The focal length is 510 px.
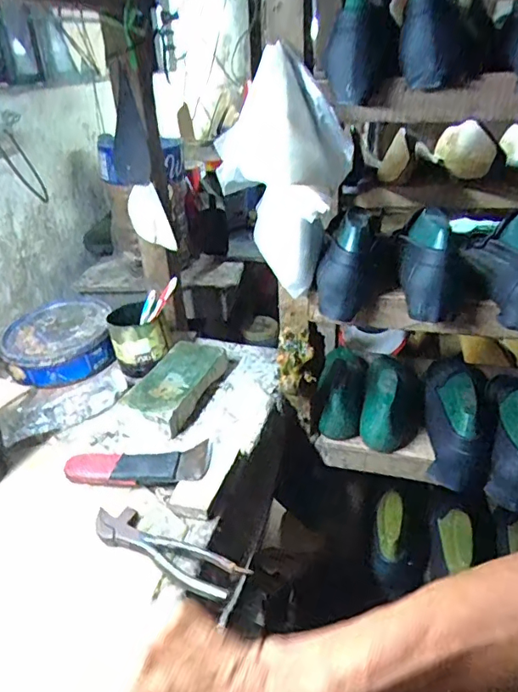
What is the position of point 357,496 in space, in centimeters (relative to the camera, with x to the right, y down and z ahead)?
(20.0, 30.8, 105.2)

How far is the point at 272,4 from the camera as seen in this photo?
56.3 cm

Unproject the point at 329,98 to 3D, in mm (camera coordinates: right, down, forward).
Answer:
(76, -269, 560)

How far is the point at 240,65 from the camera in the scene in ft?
6.023

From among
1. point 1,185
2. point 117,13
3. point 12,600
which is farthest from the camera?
point 1,185

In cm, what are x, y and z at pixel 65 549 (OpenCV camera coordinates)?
(-20.7, 21.8, 55.1)

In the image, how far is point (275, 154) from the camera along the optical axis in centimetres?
57.4

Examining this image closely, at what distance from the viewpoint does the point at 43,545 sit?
0.557 meters

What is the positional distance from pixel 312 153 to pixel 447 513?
63.0 cm

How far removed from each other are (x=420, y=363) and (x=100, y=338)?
22.67 inches

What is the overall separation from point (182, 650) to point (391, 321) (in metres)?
0.469

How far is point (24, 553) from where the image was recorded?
0.551 meters

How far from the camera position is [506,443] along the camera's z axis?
69.9 centimetres

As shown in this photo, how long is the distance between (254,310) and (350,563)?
1.981 ft

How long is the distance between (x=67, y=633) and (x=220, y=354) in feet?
1.386

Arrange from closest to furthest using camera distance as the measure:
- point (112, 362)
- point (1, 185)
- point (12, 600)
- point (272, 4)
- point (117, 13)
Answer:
point (12, 600) < point (272, 4) < point (117, 13) < point (112, 362) < point (1, 185)

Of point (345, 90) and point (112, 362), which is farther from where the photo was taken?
point (112, 362)

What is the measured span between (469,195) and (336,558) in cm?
75.0

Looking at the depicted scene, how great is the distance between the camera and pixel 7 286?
1.065 m

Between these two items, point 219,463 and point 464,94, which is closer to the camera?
point 464,94

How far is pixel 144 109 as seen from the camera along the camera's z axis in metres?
0.772

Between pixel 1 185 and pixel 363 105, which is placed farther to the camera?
pixel 1 185

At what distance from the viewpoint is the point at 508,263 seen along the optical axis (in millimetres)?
606
